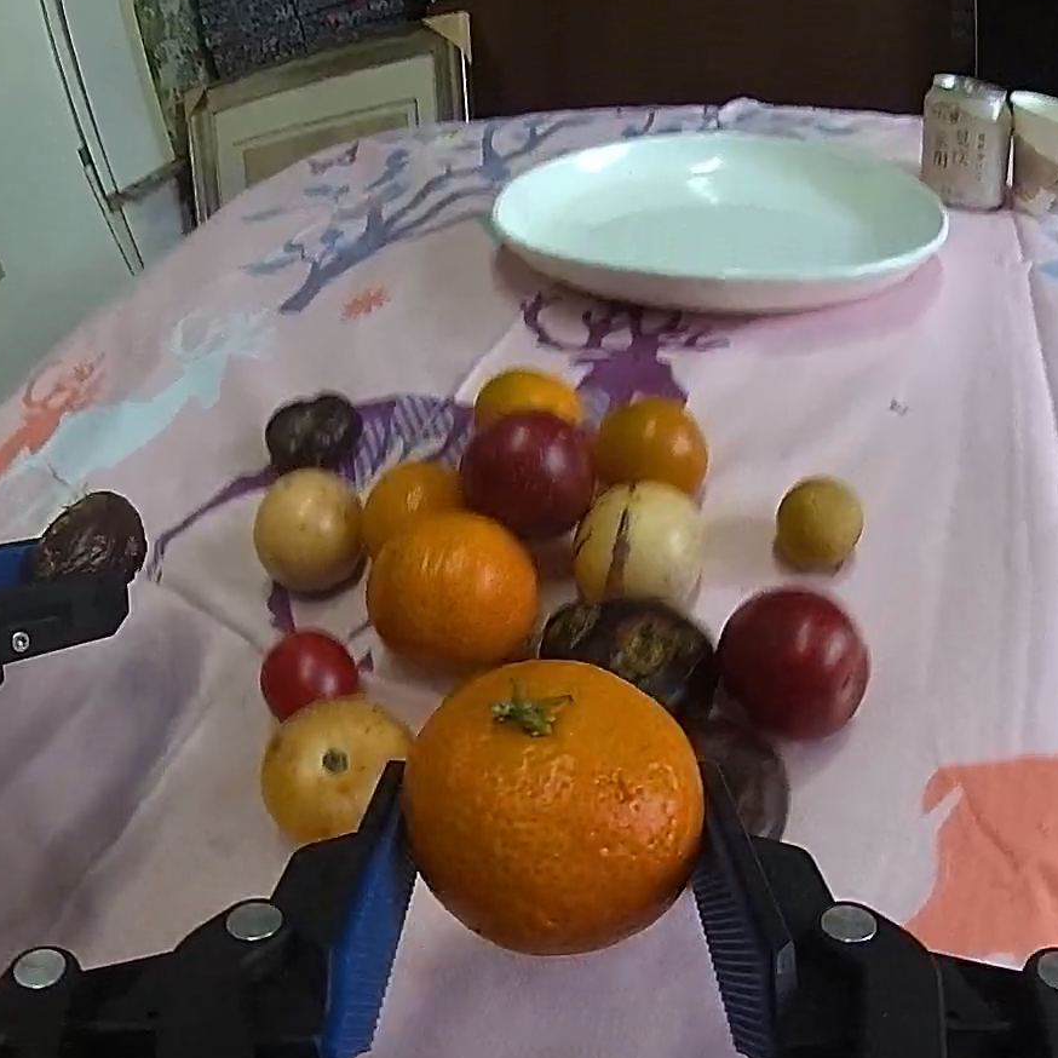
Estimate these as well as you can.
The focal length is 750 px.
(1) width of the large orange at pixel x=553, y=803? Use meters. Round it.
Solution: 0.04 m
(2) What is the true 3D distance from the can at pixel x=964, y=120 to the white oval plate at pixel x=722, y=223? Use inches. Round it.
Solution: 8 in
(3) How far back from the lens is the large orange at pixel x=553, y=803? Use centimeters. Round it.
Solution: 9 cm
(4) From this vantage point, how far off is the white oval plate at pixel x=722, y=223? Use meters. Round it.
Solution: 0.40 m
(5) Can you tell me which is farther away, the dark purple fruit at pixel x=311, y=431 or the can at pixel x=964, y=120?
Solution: the can
